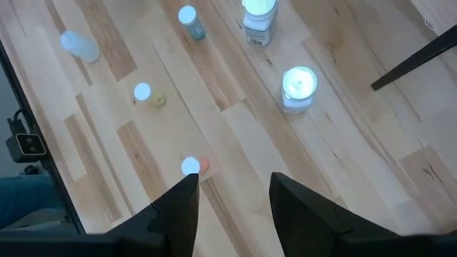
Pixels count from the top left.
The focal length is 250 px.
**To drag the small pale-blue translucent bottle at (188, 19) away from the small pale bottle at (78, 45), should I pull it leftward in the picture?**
no

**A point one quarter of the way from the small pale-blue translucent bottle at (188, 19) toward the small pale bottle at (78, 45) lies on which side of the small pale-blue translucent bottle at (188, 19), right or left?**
left

